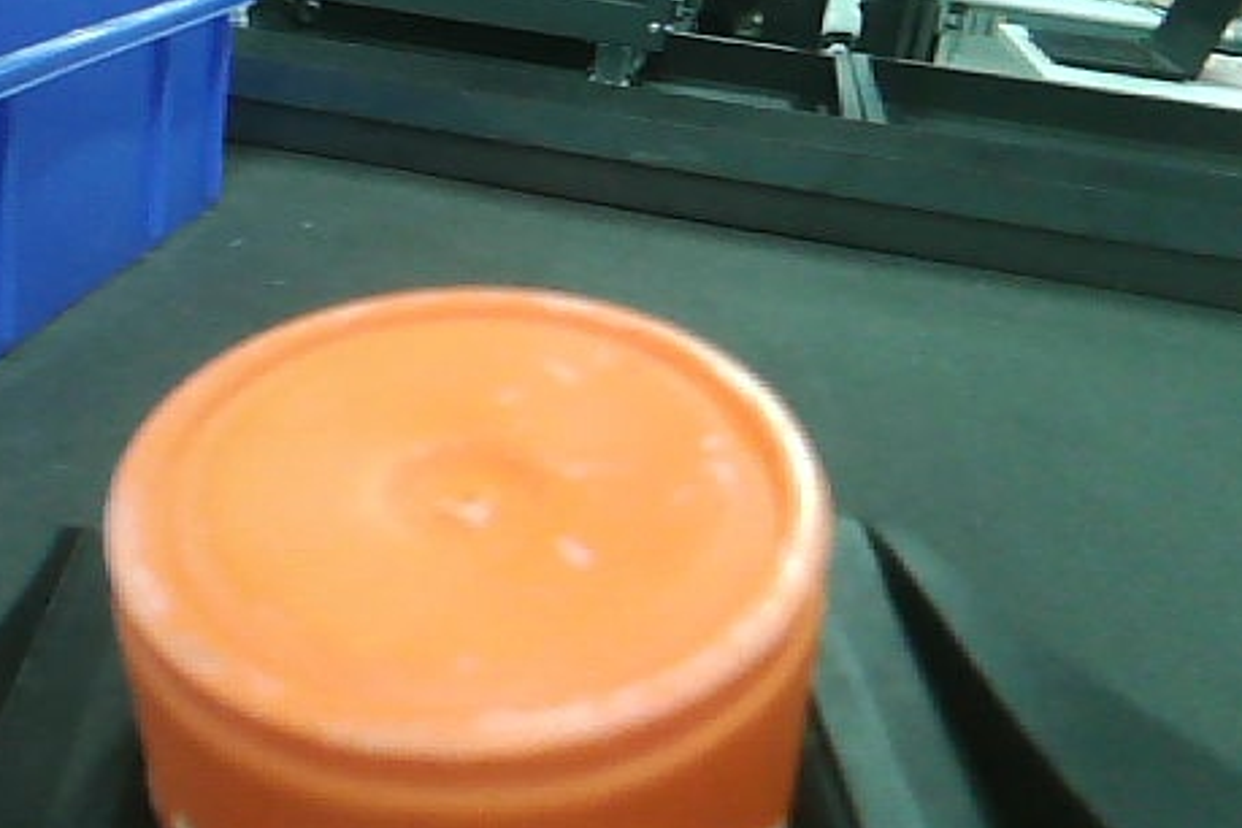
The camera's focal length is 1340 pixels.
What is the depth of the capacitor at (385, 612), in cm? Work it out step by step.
Actual span ≈ 4.2 cm
Edge pixels: (115, 612), (823, 612)
Apparent span = 823 − 115 = 708 px
Distance = focal length × actual span / apparent span = 1340 × 4.2 / 708 = 7.9 cm
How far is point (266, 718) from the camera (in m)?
0.070
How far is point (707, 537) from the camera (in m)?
0.081
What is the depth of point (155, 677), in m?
0.076
